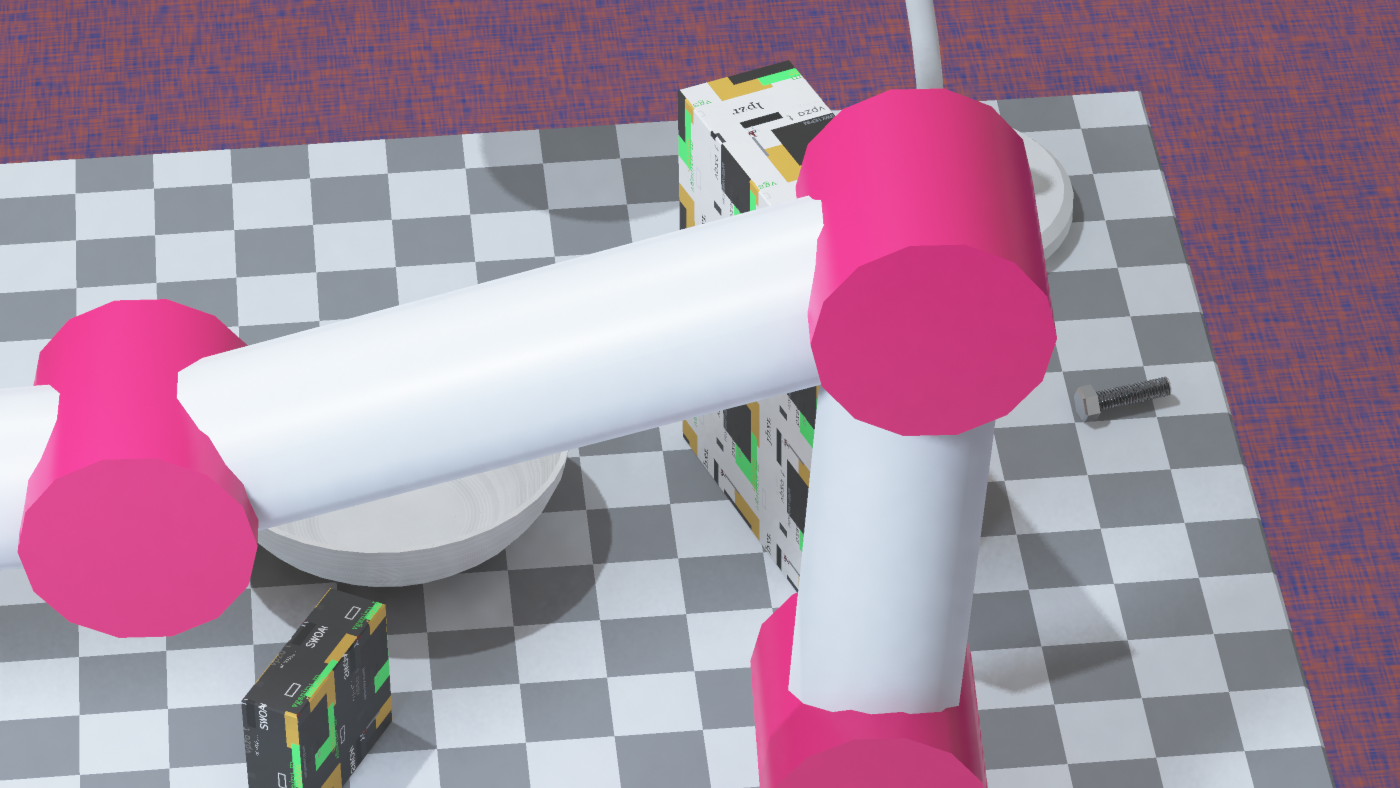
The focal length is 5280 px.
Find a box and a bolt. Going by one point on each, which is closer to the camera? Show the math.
Box: at (321, 698), depth: about 234.1 cm
Bolt: at (1117, 396), depth: about 259.0 cm
Comparison: 234.1 < 259.0
Answer: box
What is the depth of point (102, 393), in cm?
212.2
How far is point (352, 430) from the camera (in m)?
2.101
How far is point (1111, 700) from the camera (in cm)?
243.2
